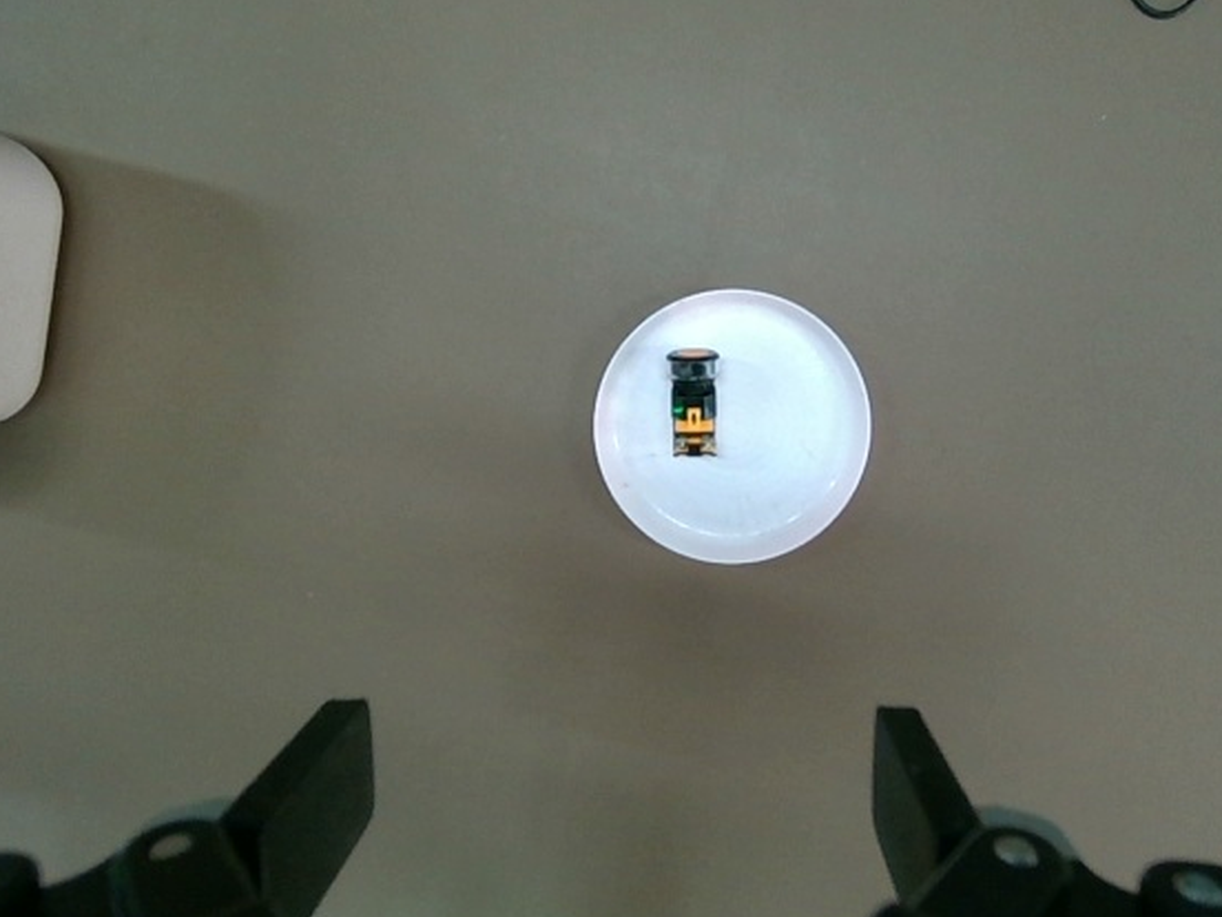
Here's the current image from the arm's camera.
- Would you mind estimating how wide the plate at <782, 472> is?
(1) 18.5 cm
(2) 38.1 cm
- 1
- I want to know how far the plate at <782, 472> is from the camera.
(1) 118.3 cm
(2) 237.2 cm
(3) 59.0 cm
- 3
